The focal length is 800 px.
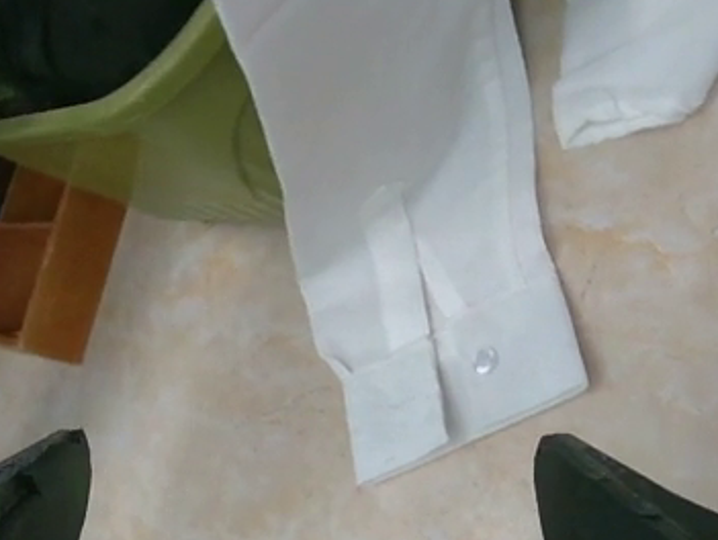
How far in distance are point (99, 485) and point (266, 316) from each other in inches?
6.64

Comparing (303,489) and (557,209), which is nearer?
(557,209)

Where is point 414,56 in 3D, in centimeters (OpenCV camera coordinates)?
(2.3, -8.9, 34.8)

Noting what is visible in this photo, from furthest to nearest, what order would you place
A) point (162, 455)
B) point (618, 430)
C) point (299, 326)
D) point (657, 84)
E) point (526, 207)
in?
point (162, 455) → point (299, 326) → point (526, 207) → point (657, 84) → point (618, 430)

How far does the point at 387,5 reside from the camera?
1.045 ft

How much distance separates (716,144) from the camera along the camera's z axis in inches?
13.08

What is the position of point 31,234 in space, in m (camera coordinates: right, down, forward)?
(-0.250, -0.027, 0.606)

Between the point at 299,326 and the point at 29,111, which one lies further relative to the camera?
the point at 299,326

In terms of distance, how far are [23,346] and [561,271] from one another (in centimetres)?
36.1

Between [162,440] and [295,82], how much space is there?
0.27 metres

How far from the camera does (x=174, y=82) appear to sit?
288 millimetres

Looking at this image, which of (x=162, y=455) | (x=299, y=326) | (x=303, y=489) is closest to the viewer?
(x=303, y=489)

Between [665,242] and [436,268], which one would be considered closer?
[665,242]

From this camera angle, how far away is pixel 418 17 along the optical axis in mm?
338

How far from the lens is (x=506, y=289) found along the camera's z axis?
0.36 meters

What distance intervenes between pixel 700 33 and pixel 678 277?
0.10 metres

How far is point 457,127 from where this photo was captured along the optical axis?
1.303ft

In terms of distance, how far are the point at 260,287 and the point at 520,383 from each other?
0.605 ft

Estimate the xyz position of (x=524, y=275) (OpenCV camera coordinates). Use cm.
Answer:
(7.3, 0.3, 36.1)

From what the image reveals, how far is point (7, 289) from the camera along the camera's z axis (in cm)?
60.1

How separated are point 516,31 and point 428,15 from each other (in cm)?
6.8

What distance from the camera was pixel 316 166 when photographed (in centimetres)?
33.4

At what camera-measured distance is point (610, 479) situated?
11.4 cm
